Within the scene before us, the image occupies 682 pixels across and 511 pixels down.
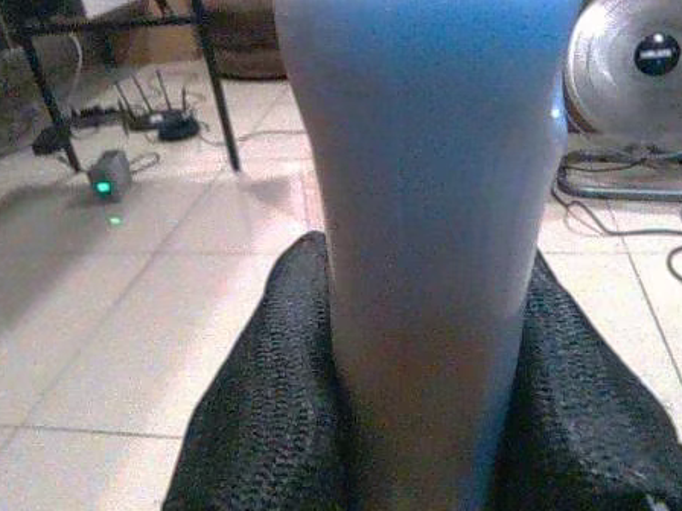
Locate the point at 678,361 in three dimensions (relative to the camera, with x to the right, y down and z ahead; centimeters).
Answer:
(49.8, 15.6, 91.4)

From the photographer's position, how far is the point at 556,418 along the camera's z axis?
0.06 m

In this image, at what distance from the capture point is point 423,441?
0.203 feet

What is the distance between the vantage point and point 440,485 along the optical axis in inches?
2.58

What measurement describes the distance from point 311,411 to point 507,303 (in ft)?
0.07

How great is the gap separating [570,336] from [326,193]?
0.107 ft

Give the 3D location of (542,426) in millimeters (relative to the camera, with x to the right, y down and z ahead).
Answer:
(20, 17, 61)

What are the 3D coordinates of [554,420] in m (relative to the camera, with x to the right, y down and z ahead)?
(0.021, 0.016, 0.061)

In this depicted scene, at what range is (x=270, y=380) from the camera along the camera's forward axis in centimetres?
6.3

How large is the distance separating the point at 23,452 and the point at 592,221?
42.82 inches

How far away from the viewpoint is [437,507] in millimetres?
67

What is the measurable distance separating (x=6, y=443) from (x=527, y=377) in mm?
1066

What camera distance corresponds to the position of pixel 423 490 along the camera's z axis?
0.216 feet

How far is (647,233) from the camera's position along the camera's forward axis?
1192mm

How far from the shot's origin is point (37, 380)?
3.487 feet

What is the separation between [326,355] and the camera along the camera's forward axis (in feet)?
0.22
